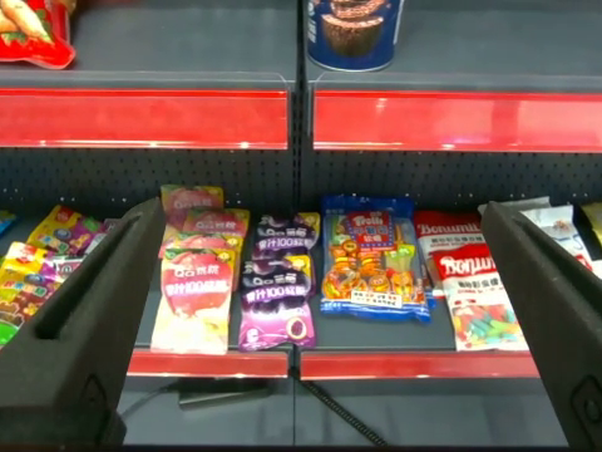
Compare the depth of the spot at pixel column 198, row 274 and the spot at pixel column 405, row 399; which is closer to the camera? spot at pixel column 198, row 274
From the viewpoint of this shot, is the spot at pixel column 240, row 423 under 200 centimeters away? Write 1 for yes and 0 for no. 1
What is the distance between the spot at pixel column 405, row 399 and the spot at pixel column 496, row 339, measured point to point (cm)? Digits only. 39.7
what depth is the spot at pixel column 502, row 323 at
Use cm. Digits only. 58.7
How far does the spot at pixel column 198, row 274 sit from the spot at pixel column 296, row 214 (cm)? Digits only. 20.6
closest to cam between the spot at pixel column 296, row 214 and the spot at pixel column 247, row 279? spot at pixel column 247, row 279
